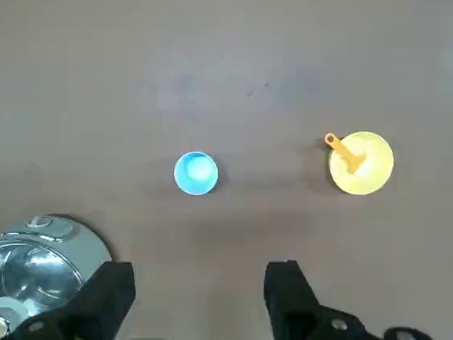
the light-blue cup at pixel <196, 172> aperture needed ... 8 cm
